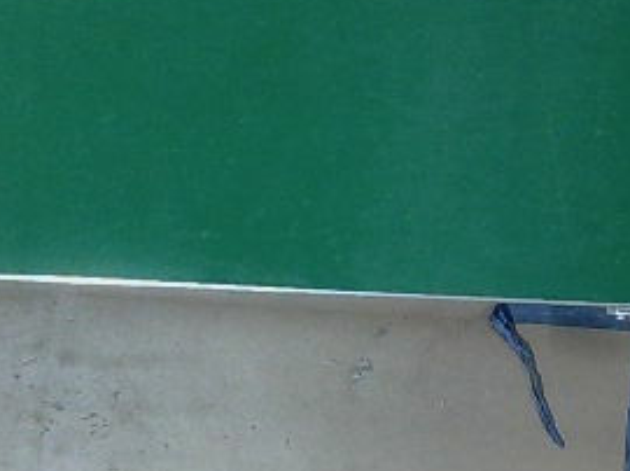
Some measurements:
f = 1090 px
Q: From where this photo was taken, how far away is the surface at <169, 199>?
A: 40.0 centimetres
Q: I'd like to know the distance between the surface at <71, 262> and the surface at <176, 108>.
A: 6.6 centimetres
Q: In this picture, how far from the camera is the surface at <71, 262>?
A: 40.3 centimetres
Q: The surface at <176, 108> or the surface at <3, 399>: which one is farther away from the camera?
A: the surface at <3, 399>
Q: What distance is the surface at <591, 404> from the camera at?
A: 43.7 centimetres
Q: How much distance separates the camera from the surface at <626, 92>?
A: 37.6 centimetres
Q: What's the 3D distance the surface at <3, 399> to the surface at <169, 199>?
A: 14.4 centimetres
